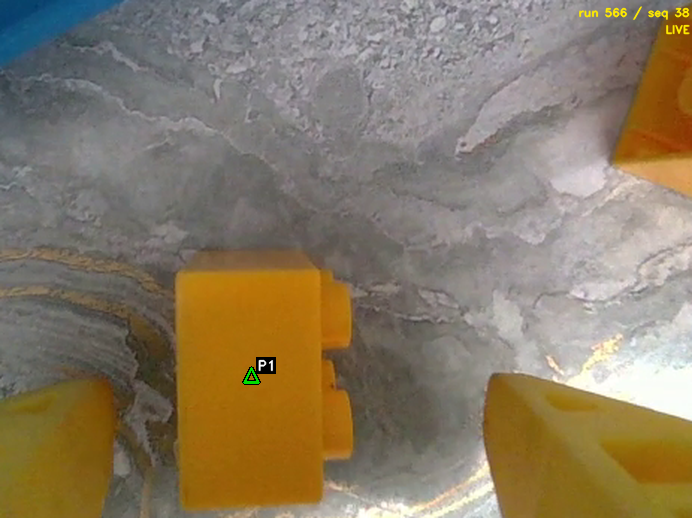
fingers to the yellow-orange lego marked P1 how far 2 cm.
